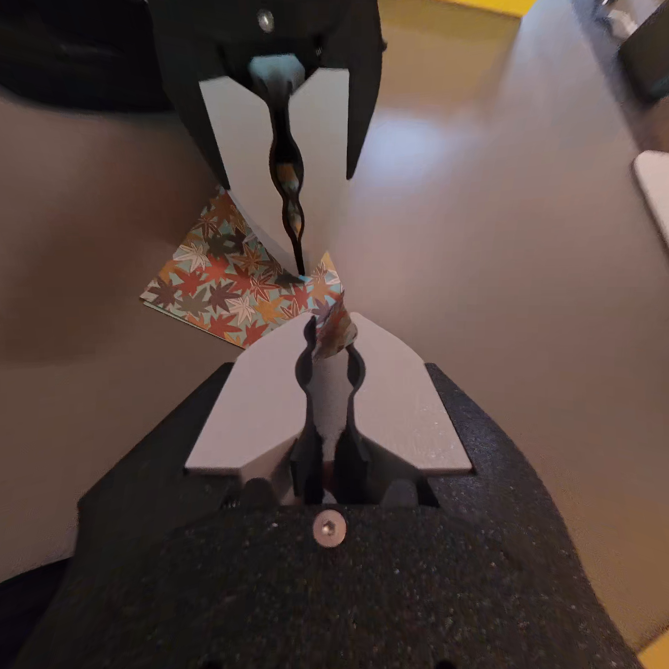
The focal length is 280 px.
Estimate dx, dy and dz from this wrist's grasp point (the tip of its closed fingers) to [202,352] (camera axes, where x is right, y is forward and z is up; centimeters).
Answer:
(-6.8, 0.5, -1.8)

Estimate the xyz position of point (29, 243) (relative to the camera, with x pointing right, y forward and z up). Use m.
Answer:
(-0.154, 0.142, 0.046)

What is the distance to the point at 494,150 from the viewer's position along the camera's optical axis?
0.802 ft

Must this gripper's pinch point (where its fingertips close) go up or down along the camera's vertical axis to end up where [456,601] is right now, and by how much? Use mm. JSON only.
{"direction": "down", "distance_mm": 48}

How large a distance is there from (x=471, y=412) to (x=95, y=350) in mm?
167

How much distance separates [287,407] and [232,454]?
0.060 ft

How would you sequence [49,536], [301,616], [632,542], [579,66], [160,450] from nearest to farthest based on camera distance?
[301,616]
[160,450]
[49,536]
[632,542]
[579,66]

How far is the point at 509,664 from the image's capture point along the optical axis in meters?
0.04

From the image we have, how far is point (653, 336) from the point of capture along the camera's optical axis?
231mm

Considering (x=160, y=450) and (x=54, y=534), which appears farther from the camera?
(x=54, y=534)

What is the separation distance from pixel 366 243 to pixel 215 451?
6.32 inches

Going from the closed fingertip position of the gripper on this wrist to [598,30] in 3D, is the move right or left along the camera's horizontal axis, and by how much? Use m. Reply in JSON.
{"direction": "right", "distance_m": 0.323}

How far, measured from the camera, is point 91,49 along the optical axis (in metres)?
0.15

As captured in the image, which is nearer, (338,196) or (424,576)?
(424,576)

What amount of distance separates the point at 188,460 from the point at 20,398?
0.407ft

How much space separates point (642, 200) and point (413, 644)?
0.41m

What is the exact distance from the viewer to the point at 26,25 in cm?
14.9

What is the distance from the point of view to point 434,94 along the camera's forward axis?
9.60 inches

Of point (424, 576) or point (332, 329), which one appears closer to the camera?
point (424, 576)

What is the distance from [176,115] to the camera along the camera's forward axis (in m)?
0.18

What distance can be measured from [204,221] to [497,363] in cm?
20.8

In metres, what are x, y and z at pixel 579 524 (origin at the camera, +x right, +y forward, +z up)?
(0.152, 0.174, -0.118)

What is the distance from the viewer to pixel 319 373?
0.16 metres

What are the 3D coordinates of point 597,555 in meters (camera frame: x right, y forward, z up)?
(0.161, 0.171, -0.135)

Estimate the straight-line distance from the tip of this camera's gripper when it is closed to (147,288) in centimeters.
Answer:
10.0

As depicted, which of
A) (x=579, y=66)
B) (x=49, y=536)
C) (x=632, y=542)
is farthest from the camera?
(x=579, y=66)

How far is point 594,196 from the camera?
0.26m
